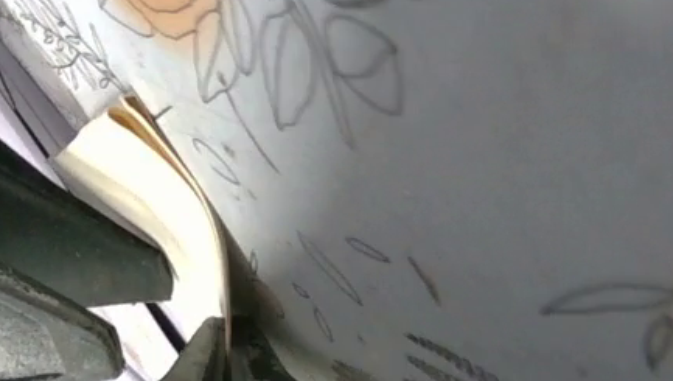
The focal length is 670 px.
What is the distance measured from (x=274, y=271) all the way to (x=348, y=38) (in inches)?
2.34

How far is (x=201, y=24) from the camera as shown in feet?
0.258

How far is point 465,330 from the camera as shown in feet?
0.245

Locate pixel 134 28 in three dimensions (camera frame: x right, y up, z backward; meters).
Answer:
(-0.029, 0.023, -0.095)

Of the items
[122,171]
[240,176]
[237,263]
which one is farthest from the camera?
[122,171]

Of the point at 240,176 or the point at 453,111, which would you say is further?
the point at 240,176

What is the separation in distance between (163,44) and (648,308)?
0.217 ft

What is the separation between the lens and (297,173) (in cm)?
8.3

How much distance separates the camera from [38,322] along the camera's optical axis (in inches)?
5.32

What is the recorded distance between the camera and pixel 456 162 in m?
0.059

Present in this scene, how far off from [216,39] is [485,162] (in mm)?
37

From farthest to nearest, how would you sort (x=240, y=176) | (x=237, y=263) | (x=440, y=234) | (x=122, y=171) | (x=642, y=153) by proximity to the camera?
(x=122, y=171) → (x=237, y=263) → (x=240, y=176) → (x=440, y=234) → (x=642, y=153)

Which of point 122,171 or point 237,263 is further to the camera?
point 122,171

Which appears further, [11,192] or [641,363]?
[11,192]

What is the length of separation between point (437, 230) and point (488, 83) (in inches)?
0.78

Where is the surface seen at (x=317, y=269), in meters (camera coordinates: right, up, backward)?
(-0.003, -0.011, -0.096)

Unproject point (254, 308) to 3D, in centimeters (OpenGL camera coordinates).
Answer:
(-1.7, -2.4, -13.5)

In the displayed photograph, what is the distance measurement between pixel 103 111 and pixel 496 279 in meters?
0.098

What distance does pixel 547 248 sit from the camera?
2.21 inches

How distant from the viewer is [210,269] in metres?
0.140

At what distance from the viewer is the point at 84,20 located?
11.0 cm

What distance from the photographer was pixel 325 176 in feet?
0.255

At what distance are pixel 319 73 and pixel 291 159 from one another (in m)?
0.018
